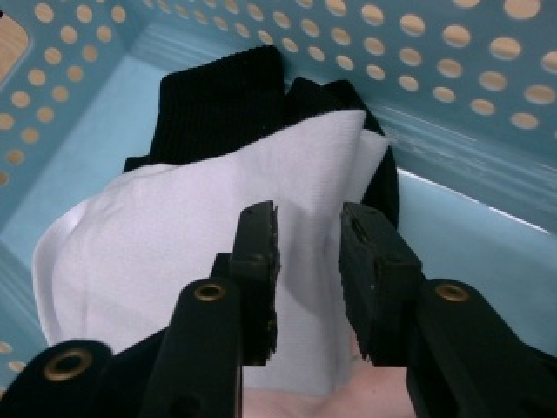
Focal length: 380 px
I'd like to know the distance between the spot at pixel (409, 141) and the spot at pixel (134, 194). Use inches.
4.8 inches
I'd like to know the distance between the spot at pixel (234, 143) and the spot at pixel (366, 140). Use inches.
2.7 inches
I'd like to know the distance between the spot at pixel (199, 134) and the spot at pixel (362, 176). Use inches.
3.6 inches
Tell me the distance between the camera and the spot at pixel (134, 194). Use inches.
6.3 inches
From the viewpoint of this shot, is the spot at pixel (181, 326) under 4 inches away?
yes
